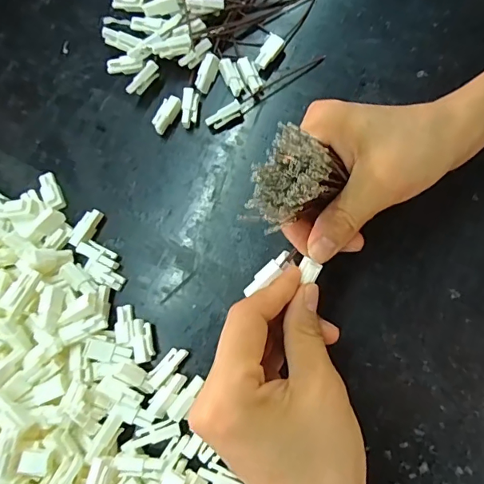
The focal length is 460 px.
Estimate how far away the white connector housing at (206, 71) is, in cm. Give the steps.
Endpoints: (215, 54), (199, 93)
Actual size ≈ 2.8 cm
Size in pixels = √((215 − 199)² + (93 − 54)²) = 42 px
Distance = focal length × actual size / size in pixels = 460 × 2.8 / 42 = 30.7 cm
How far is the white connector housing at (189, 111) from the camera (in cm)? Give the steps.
Endpoints: (191, 88), (189, 129)
Actual size ≈ 2.8 cm
Size in pixels = √((191 − 189)² + (129 − 88)²) = 41 px
Distance = focal length × actual size / size in pixels = 460 × 2.8 / 41 = 31.4 cm
